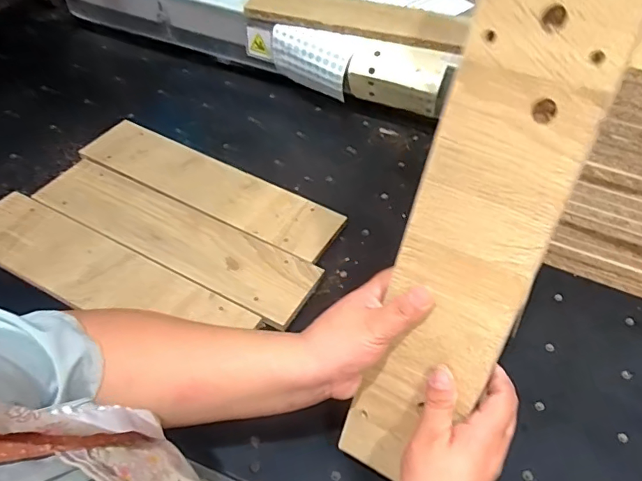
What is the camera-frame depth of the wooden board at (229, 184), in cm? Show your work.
Opposite edges: (100, 136), (332, 240)
Actual span across the view ≈ 33.8 cm
Span in pixels = √((332 - 100)² + (240 - 136)²) = 254 px
Focal length ≈ 480 px
Distance = focal length × actual span / span in pixels = 480 × 33.8 / 254 = 63.9 cm
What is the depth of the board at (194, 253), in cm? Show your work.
Opposite edges: (56, 177), (305, 301)
Actual span across the view ≈ 33.8 cm
Span in pixels = √((305 - 56)² + (301 - 177)²) = 278 px
Distance = focal length × actual span / span in pixels = 480 × 33.8 / 278 = 58.4 cm
